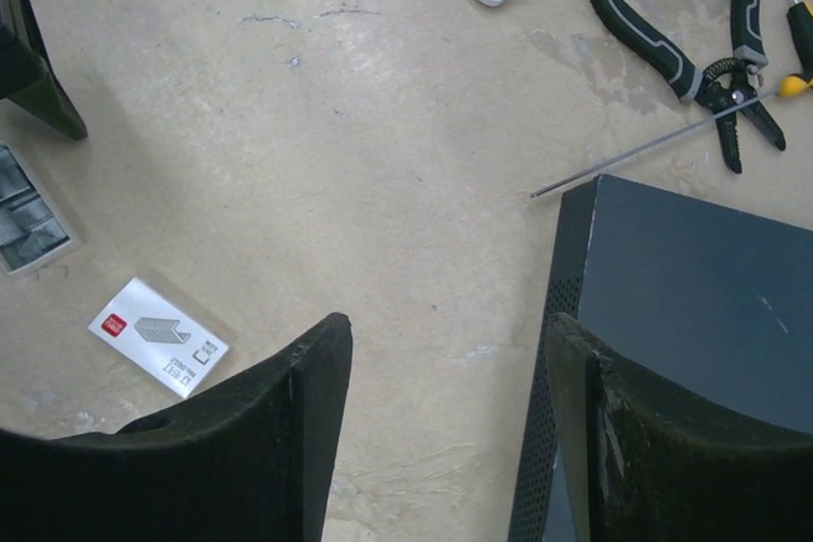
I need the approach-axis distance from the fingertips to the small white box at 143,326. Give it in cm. roughly 5.1 cm
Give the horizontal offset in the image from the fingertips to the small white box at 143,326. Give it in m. left: 0.141 m
